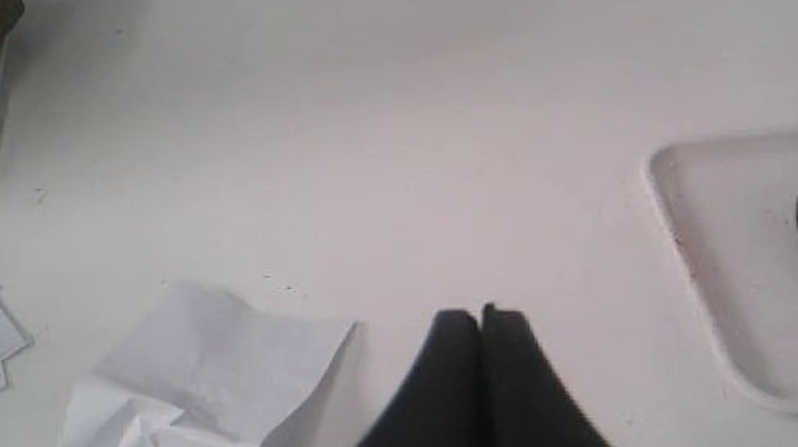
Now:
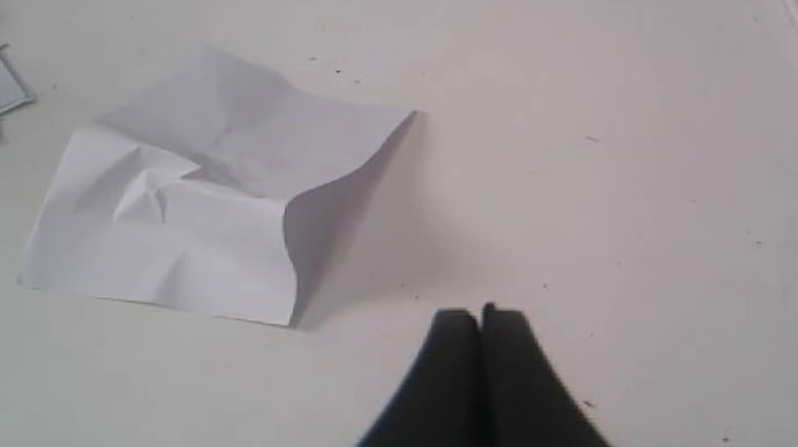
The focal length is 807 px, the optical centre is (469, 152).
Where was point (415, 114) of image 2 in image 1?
[356, 325]
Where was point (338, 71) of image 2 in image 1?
[288, 288]
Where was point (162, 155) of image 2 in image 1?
[151, 403]
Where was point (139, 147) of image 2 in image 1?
[132, 397]
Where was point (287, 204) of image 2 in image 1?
[259, 446]
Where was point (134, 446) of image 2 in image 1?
out of view
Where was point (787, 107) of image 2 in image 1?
[650, 292]
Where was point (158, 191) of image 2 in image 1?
[151, 435]
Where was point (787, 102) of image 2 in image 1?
[650, 288]
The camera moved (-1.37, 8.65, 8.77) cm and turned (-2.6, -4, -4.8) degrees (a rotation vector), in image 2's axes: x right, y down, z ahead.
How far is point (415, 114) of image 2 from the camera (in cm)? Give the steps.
In image 1: (356, 325)
Lens distortion: small
With the camera's turn undone = (356, 325) rotated by (2.6, 4, 4.8) degrees = (401, 278)
Parallax in y = 278 − 114 = 164 px
Pixels from centre = 278 − 152 = 126 px
Depth = (focal length × move down − pixels from centre × move ahead) / parallax = (807 × 8.65 − 126 × 8.77) / 164 = (6980.55 − 1105.02) / 164 = 5875.53 / 164 = 35.8 cm
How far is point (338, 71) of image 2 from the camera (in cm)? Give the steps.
In image 1: (288, 288)
Lens distortion: small
With the camera's turn undone = (288, 288) rotated by (2.6, 4, 4.8) degrees = (338, 236)
Parallax in y = 236 − 71 = 165 px
Pixels from centre = 236 − 152 = 84 px
Depth = (focal length × move down − pixels from centre × move ahead) / parallax = (807 × 8.65 − 84 × 8.77) / 165 = (6980.55 − 736.68) / 165 = 6243.87 / 165 = 37.8 cm
